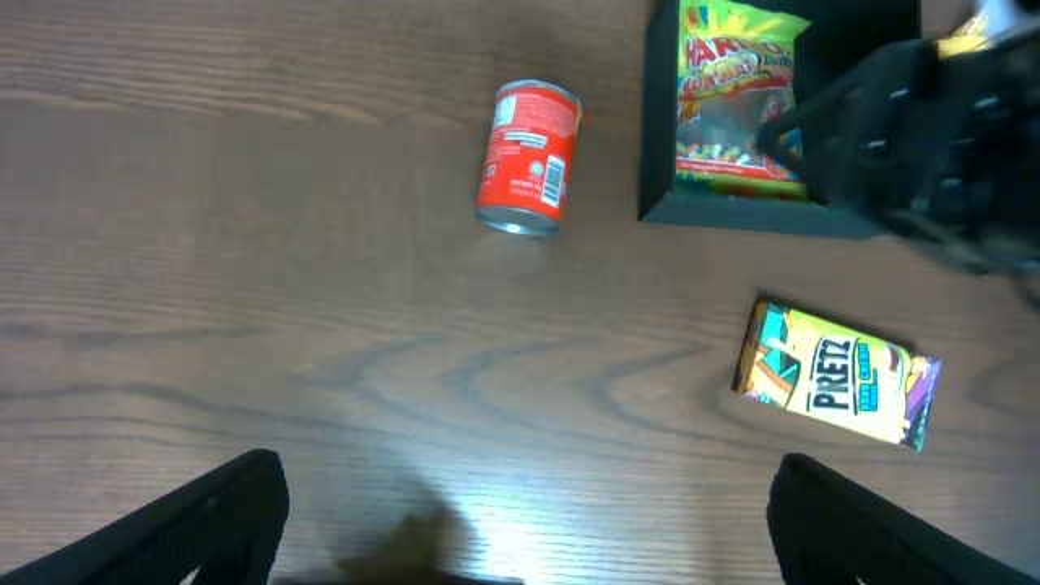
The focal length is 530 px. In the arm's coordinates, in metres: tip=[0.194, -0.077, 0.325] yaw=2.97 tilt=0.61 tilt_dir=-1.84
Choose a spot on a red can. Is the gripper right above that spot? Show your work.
Red can: at (522, 200)
Going straight down, the gripper lands at: (494, 396)
Offset right in the picture ≈ 0.017 m
Offset up in the picture ≈ 0.143 m
Picture right, in the arm's axes = (cos(yaw), sin(yaw)) = (cos(2.97), sin(2.97)) = (-0.985, 0.171)
Picture up, in the arm's axes = (-sin(yaw), cos(yaw)) = (-0.171, -0.985)
Move = offset right · picture right + offset up · picture up = 0.017 · (-0.985, 0.171) + 0.143 · (-0.171, -0.985) = (-0.041, -0.138) m
Goal = tip + move = (0.194, -0.077) + (-0.041, -0.138) = (0.153, -0.215) m
Length of the move = √((-0.041)² + (-0.138)²) = 0.144 m
Lined up (within 0.02 m)? 0.144 ≥ 0.02, so no
